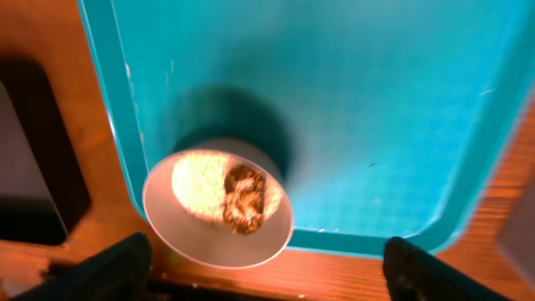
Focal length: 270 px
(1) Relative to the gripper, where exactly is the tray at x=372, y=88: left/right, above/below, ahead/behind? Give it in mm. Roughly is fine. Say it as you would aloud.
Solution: seventy-five millimetres to the right / twenty-eight millimetres up / one hundred twenty-two millimetres forward
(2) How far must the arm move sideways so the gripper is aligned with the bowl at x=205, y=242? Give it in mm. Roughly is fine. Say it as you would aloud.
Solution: fifty-six millimetres to the left
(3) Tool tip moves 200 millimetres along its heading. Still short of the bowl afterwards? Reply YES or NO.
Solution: NO
